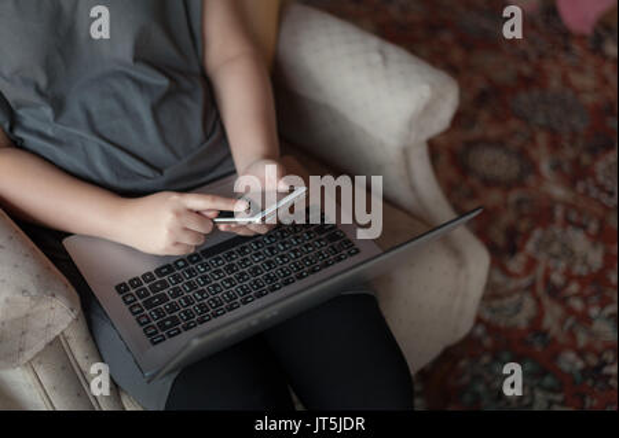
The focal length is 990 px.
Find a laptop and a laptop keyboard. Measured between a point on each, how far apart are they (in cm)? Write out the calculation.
Laptop: at (229, 282), depth ~ 111.7 cm
Laptop keyboard: at (229, 276), depth ~ 112.2 cm
Offset in the image plane ~ 0.6 cm
Depth offset = 112.2 - 111.7 = 0.5 cm
Total distance = sqrt(offset in the image plane**2 + depth offset**2) = sqrt(0.6**2 + 0.5**2) = 0.8 cm
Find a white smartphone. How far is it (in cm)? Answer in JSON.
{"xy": [259, 209], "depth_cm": 114.2}
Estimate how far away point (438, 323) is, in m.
1.35
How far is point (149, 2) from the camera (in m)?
1.15
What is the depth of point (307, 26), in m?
1.37
